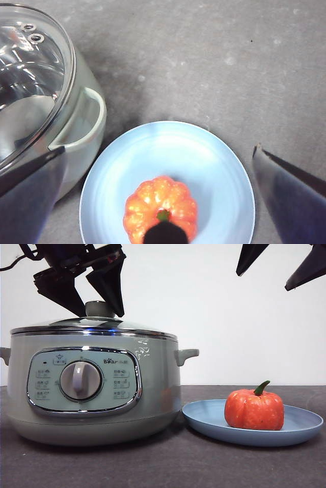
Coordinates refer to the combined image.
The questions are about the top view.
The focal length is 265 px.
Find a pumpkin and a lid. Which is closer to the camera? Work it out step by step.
Pumpkin: pixel (159, 199), depth ≈ 27.4 cm
Lid: pixel (15, 79), depth ≈ 37.9 cm
Depths: 27.4 < 37.9
Answer: pumpkin
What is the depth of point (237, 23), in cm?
46.7
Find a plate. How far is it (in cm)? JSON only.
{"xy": [162, 150], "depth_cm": 35.9}
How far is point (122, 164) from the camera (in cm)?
35.1
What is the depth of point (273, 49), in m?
0.431
